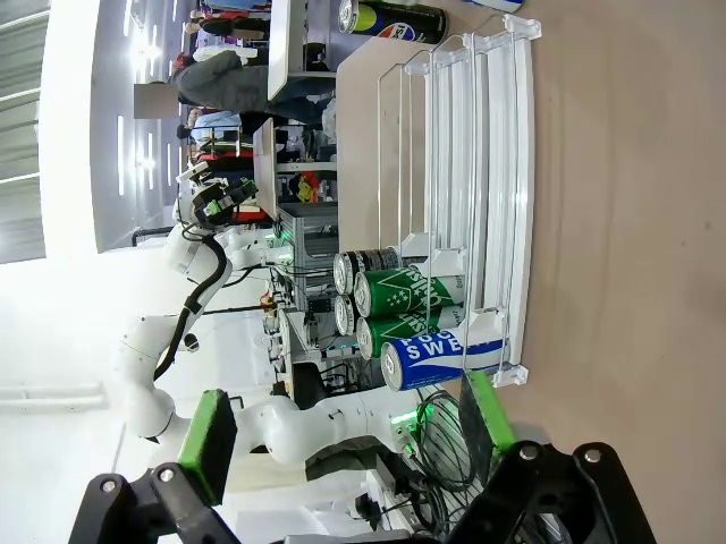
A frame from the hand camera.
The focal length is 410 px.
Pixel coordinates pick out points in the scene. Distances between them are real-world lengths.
Can you measure the spot at pixel (602, 348) to the spot at pixel (609, 84)?
Answer: Measured point to point, the spot at pixel (602, 348) and the spot at pixel (609, 84) are 224 millimetres apart.
From the spot at pixel (233, 331), how far is the spot at pixel (376, 473)?
Answer: The straight-line distance between the spot at pixel (233, 331) and the spot at pixel (376, 473) is 2035 millimetres.
Please compare the spot at pixel (602, 348) and the spot at pixel (22, 377) and say which is nearer to the camera.
Answer: The nearer to the camera, of the spot at pixel (602, 348) and the spot at pixel (22, 377), is the spot at pixel (602, 348).
